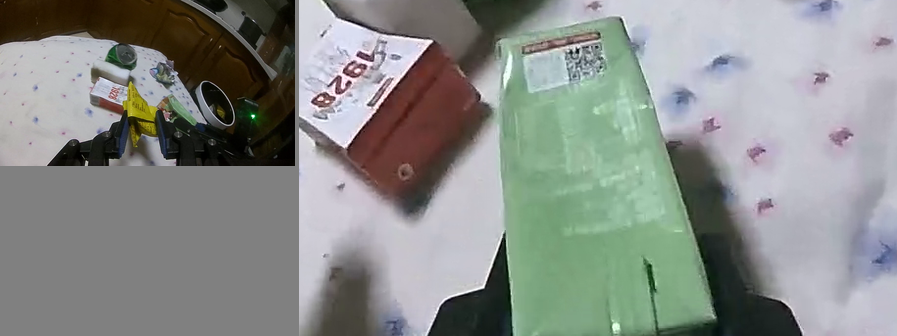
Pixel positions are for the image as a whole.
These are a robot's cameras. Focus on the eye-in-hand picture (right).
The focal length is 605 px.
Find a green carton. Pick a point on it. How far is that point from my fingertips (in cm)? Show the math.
Where the fingertips would meet: pixel (612, 258), depth ≈ 12.9 cm
Green carton: pixel (596, 195), depth ≈ 11.0 cm
Forward = object depth - fingertip depth = 11.0 - 12.9 = -1.9 cm
Right of the fingertips ≈ -0.3 cm
Down from the fingertips ≈ -1.8 cm
Straight-line distance = sqrt(forward^2 + right^2 + down^2) = sqrt((-1.9)^2 + (-0.3)^2 + (-1.8)^2) = 2.6 cm
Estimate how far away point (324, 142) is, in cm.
21.9
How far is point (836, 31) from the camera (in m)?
0.172
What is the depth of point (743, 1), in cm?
19.9
